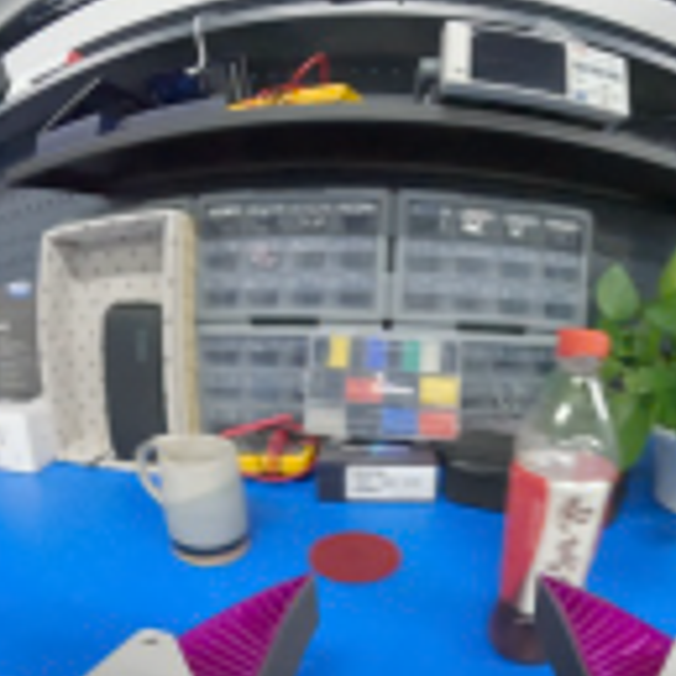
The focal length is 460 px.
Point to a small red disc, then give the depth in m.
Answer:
(353,563), 0.380 m

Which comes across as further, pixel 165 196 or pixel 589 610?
pixel 165 196

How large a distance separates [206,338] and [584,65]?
1.931 feet

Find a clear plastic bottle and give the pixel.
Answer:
(563,484)

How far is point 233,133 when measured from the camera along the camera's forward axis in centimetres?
50.4

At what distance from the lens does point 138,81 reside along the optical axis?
0.617 meters

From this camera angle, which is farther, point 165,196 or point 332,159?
point 165,196

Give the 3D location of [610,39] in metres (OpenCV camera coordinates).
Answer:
(0.352, -0.454, 0.458)

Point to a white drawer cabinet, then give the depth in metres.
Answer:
(327, 264), 0.611 metres

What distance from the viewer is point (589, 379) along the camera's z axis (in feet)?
0.702

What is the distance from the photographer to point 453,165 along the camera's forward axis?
0.641m

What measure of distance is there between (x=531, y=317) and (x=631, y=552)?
13.96 inches

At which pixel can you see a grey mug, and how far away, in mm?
(196,495), 359 mm

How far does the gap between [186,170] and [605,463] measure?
71.3cm

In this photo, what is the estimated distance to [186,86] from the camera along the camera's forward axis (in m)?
0.619

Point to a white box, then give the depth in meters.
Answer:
(81, 343), 0.638 meters

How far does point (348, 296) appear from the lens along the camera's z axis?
614mm

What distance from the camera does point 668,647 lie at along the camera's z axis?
0.223ft

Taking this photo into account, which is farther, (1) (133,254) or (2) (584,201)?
(2) (584,201)

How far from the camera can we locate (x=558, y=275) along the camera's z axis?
23.24 inches

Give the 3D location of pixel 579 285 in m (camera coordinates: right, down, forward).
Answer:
(0.339, -0.084, 0.590)

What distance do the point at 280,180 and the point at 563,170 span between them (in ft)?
1.479
